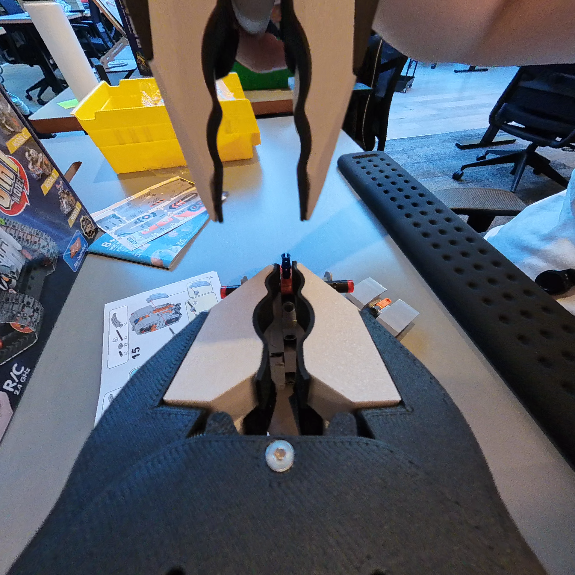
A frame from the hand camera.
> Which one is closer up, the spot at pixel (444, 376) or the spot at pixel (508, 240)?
the spot at pixel (444, 376)
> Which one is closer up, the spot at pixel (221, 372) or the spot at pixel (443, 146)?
the spot at pixel (221, 372)
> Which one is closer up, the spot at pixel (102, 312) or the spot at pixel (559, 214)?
the spot at pixel (102, 312)
